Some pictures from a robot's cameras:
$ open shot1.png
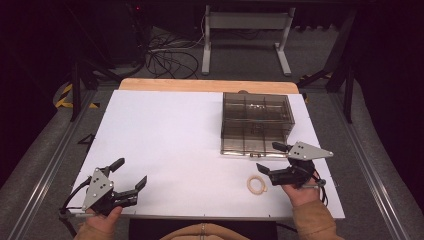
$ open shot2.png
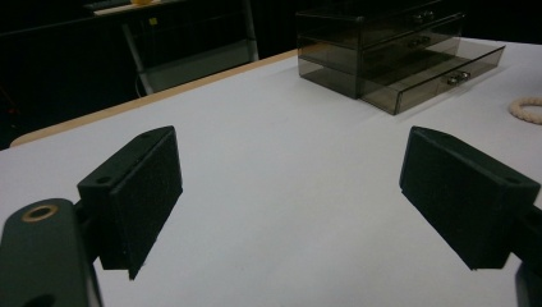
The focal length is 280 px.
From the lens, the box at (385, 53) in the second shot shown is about 37.9 cm away.
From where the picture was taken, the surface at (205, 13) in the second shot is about 165.2 cm away.
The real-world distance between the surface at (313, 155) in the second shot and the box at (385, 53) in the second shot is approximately 19.7 cm.
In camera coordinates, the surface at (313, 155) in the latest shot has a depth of 29.7 cm.
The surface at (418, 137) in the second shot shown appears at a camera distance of 9.8 cm.
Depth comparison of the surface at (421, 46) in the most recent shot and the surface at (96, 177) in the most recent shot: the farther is the surface at (421, 46) in the most recent shot.
